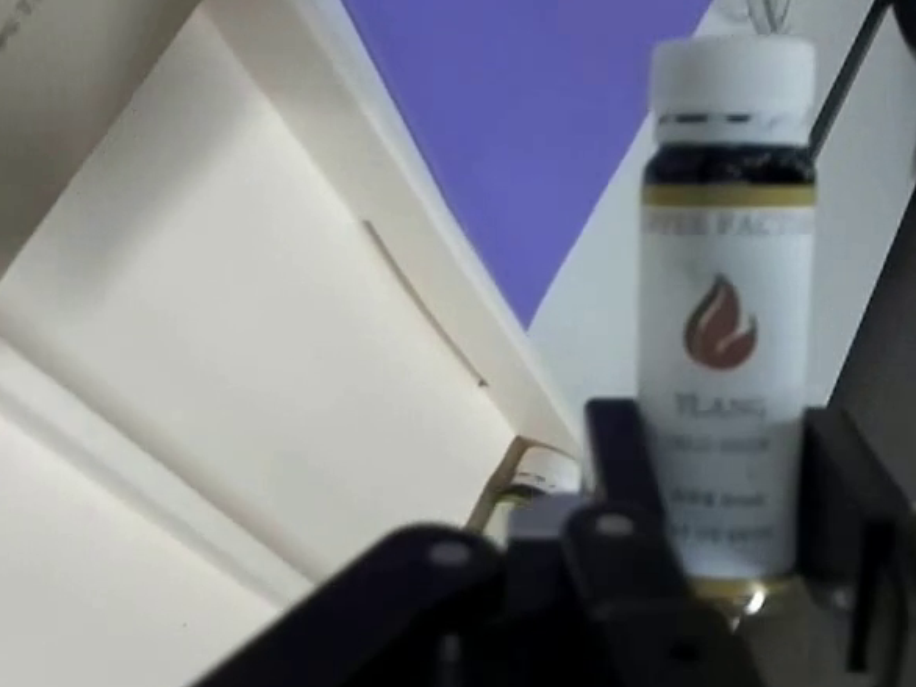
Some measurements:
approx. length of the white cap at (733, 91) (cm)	2.2
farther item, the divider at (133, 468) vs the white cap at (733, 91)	divider
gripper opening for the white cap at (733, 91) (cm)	1.4
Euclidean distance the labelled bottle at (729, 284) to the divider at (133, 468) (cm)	14.2
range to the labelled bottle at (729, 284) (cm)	15.4
